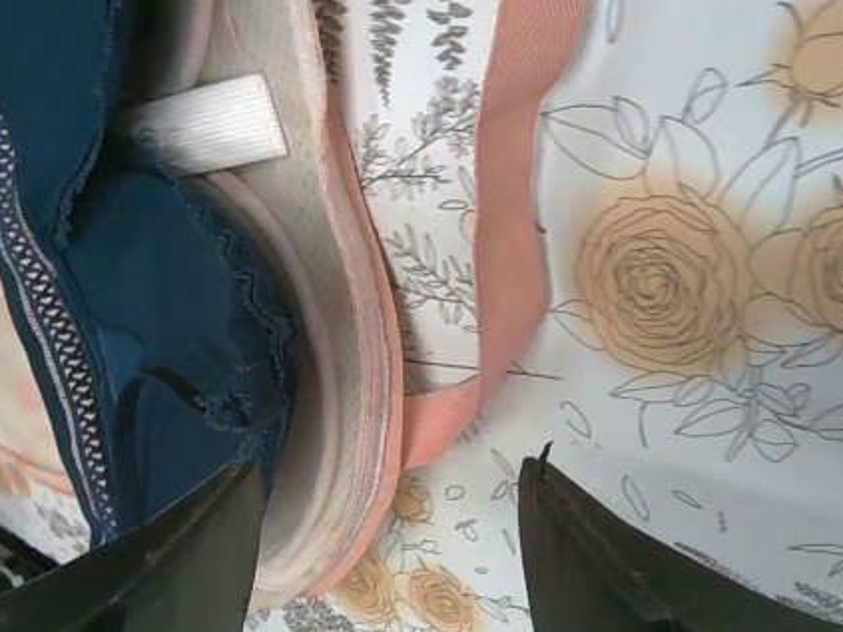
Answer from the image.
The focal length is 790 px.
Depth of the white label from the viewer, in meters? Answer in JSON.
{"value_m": 0.219}
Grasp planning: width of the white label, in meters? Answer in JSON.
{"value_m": 0.023}
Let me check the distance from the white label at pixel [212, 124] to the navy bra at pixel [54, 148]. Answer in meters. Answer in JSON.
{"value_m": 0.051}
